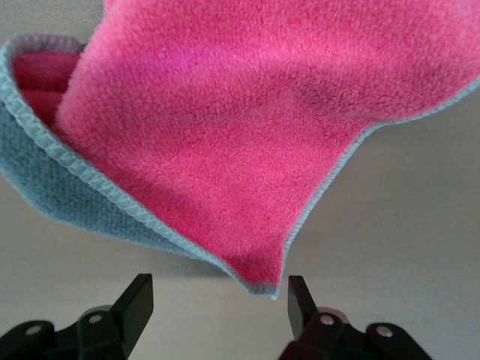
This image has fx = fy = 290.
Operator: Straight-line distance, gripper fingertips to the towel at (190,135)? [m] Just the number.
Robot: 0.092
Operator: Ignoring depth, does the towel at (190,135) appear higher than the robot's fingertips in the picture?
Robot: yes
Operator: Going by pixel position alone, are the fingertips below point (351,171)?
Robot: yes
